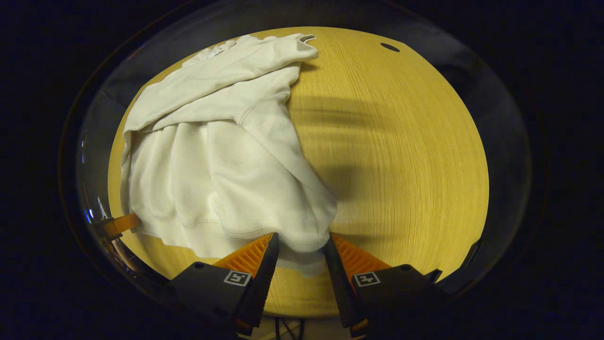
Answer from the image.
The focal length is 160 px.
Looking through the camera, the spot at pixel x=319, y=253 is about 12.2 cm away.
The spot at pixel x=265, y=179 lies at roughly 12.4 cm from the camera.
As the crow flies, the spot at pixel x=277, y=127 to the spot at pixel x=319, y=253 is 13.8 cm.
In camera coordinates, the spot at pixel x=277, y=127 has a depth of 13.2 cm.
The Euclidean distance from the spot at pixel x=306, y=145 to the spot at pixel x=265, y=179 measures 5.7 cm.
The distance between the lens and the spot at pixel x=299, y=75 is 17.0 cm.
